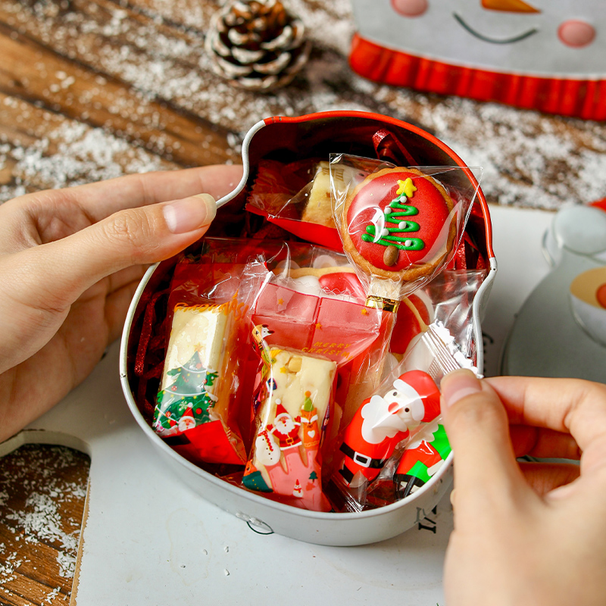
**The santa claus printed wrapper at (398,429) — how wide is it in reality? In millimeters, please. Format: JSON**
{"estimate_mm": 37}

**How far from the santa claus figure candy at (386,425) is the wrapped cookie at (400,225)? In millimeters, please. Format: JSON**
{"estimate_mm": 75}

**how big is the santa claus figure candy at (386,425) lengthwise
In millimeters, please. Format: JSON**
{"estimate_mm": 49}

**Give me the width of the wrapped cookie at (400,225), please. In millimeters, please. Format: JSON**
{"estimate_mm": 54}

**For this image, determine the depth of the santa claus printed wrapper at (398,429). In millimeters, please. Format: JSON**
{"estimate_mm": 295}

